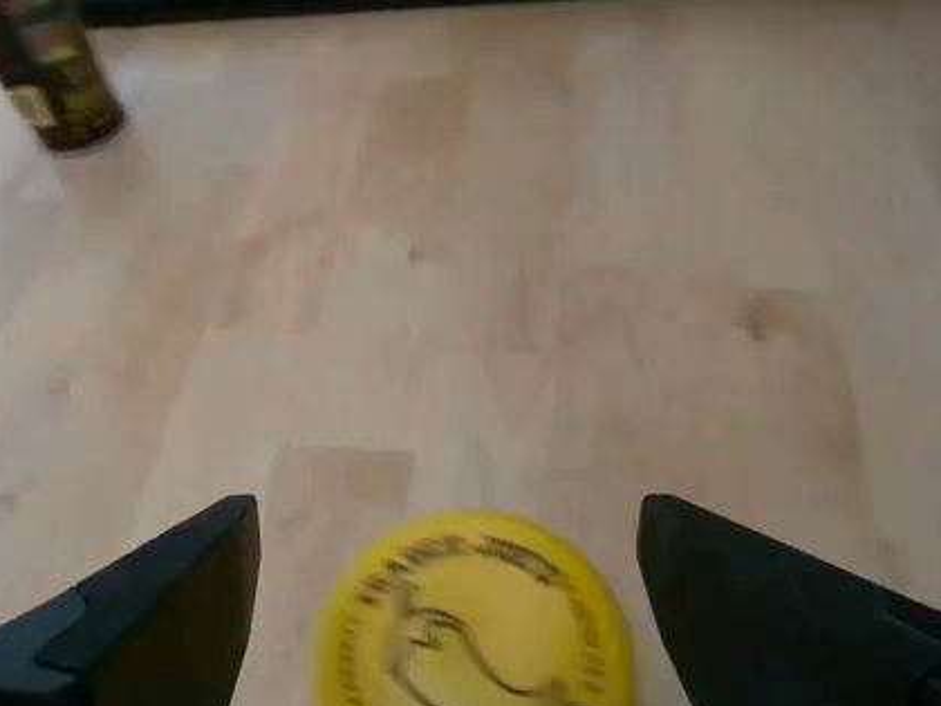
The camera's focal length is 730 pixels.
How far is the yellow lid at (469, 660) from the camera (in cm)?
10.5
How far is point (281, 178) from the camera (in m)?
0.34
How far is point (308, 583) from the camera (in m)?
0.23
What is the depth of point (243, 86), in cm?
38.8
